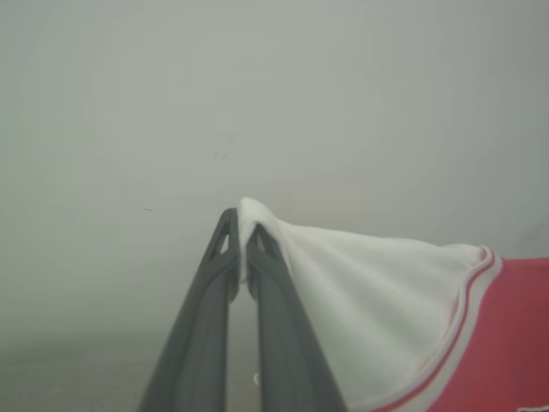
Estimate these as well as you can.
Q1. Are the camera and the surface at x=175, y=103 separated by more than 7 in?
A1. Yes.

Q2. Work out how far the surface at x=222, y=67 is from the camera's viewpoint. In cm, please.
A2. Approx. 38.3 cm.

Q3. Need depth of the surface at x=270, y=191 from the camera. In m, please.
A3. Approx. 0.461 m.

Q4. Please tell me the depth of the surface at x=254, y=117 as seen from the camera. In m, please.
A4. Approx. 0.416 m.

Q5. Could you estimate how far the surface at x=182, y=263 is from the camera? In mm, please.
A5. Approx. 477 mm.

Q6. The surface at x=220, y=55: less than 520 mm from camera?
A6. Yes.

